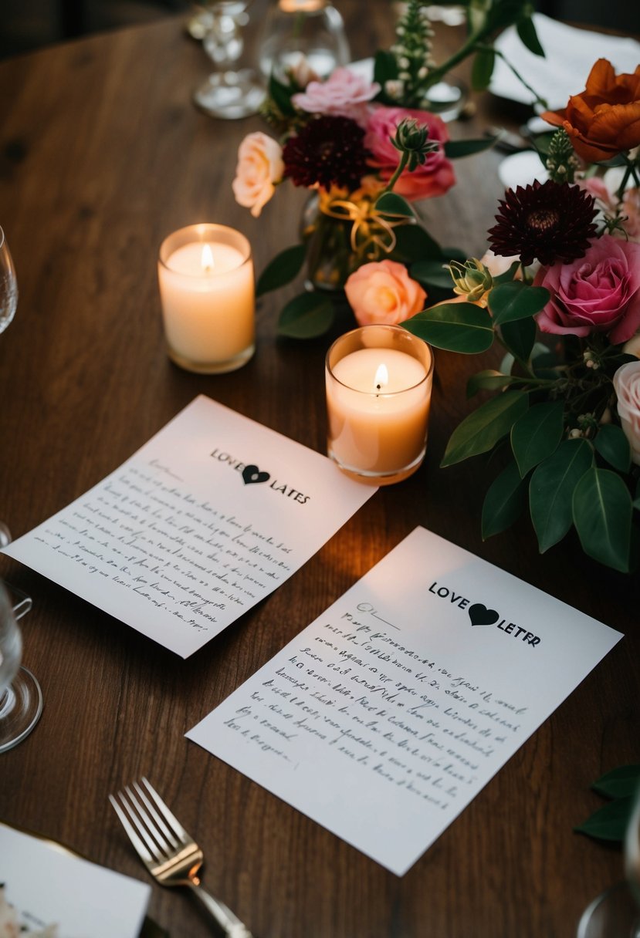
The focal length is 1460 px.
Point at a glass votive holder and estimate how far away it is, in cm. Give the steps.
Position in the image: (377, 403)
Endpoints: (375, 483), (381, 325)
Span in pixels = √((381 - 375)² + (483 - 325)²) = 158 px
Physical span ≈ 10.3 cm
Distance = focal length · physical span / span in pixels = 1460 · 10.3 / 158 = 95.2 cm
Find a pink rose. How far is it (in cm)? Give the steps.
Position in the image: (391, 156)
Endpoints: (373, 111), (443, 194)
Span in pixels = √((443 - 373)² + (194 - 111)²) = 109 px
Physical span ≈ 7.5 cm
Distance = focal length · physical span / span in pixels = 1460 · 7.5 / 109 = 100.5 cm
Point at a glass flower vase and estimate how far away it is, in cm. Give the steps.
Position in the image: (343, 237)
Endpoints: (307, 264), (379, 213)
Span in pixels = √((379 - 307)² + (264 - 213)²) = 88 px
Physical span ≈ 6.5 cm
Distance = focal length · physical span / span in pixels = 1460 · 6.5 / 88 = 107.8 cm
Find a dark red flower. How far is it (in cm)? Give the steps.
Position in the image: (544, 224)
Endpoints: (489, 233), (596, 214)
Span in pixels = √((596 - 489)² + (233 - 214)²) = 109 px
Physical span ≈ 6.5 cm
Distance = focal length · physical span / span in pixels = 1460 · 6.5 / 109 = 87.1 cm
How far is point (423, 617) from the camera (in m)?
0.888
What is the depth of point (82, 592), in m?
0.897
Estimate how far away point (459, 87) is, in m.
1.309
